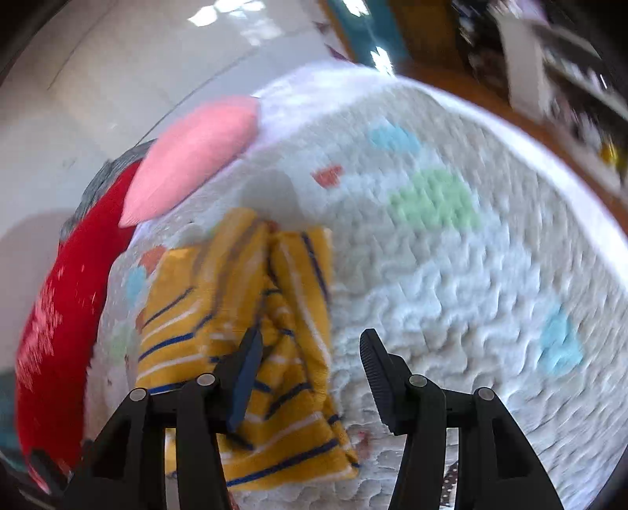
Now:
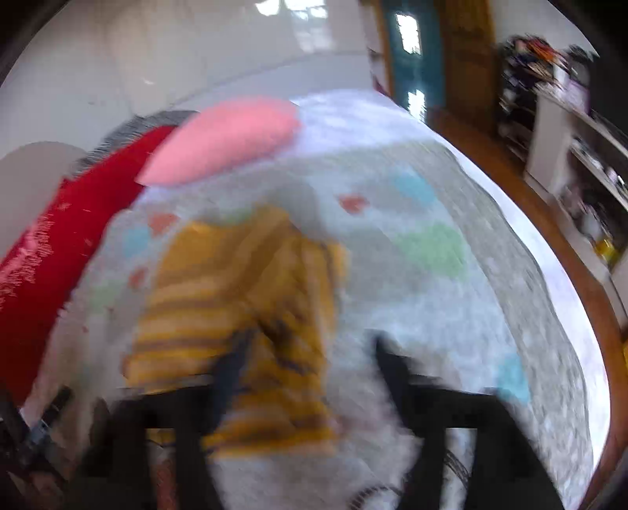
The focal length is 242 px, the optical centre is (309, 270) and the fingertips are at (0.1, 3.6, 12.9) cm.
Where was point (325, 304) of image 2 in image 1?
[312, 304]
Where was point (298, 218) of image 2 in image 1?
[277, 211]
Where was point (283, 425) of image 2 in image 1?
[292, 453]
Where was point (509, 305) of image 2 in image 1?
[536, 247]
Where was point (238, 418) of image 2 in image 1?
[247, 450]
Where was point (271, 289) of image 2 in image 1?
[252, 302]
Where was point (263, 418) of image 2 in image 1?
[271, 448]
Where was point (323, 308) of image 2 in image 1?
[311, 309]
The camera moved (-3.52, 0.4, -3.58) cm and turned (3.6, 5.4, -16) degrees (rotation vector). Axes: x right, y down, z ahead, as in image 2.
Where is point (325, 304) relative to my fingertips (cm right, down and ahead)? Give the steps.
Match in image 1: (312, 304)
Lens distortion: small
Without the rotation = (312, 304) rotated by (-3.6, -5.4, 16) degrees = (278, 316)
Shift in x = 278 - 325 = -47 px
Pixels from centre = 278 - 309 = -31 px
Depth = (focal length * move right - pixels from centre * move ahead) / shift = (242 * (-3.52) - (-31) * (-3.58)) / (-47) = (-851.84 - 110.98) / (-47) = -962.82 / (-47) = 20.5 cm
Right of the camera = (x - centre x) * depth / focal length = (325 - 309) * 20.5 / 242 = 1.4 cm
Down from the camera = (y - centre y) * depth / focal length = (304 - 270) * 20.5 / 242 = 2.9 cm
From the fingertips = (right, down, depth) - fingertips = (1.4, 2.9, 20.5) - (0.1, 3.6, 12.9) = (1.3, -0.7, 7.6) cm
If I closed now, would that point be between the fingertips? no
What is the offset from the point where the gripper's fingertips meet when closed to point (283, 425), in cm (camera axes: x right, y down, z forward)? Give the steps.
Match in image 1: (292, 453)
Lens distortion: too large to triangulate
Depth by eye: about 15.2 cm
Right of the camera: about -2.0 cm
Down from the camera: about 11.5 cm
From the fingertips = (right, down, depth) - fingertips = (-2.0, 11.5, 15.2) - (0.1, 3.6, 12.9) = (-2.1, 7.9, 2.3) cm
If I closed now, would that point be between the fingertips? no
